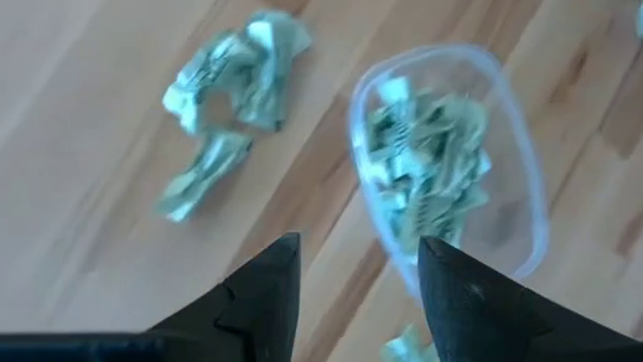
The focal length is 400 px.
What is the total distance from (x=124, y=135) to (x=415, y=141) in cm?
16.3

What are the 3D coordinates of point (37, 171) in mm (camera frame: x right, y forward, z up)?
(-150, 214, 5)

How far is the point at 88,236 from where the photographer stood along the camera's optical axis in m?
0.221

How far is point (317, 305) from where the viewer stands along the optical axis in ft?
0.834

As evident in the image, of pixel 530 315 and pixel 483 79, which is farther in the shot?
pixel 483 79

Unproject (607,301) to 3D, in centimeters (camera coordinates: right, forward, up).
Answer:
(22.7, 30.9, -9.6)

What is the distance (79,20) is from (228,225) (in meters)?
0.136

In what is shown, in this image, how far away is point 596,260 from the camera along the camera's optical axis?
0.998ft

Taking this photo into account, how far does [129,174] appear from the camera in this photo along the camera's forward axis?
224 millimetres

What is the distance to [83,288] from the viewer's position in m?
0.222

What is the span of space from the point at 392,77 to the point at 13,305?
25.3 cm

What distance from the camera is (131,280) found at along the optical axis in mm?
227

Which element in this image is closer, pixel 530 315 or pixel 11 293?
pixel 530 315

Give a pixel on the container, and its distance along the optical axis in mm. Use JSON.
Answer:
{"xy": [435, 165], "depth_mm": 231}

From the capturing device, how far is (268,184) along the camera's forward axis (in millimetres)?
243

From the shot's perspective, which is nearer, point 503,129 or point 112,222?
point 112,222

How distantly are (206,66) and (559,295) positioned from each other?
0.970 feet

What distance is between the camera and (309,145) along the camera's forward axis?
248 mm
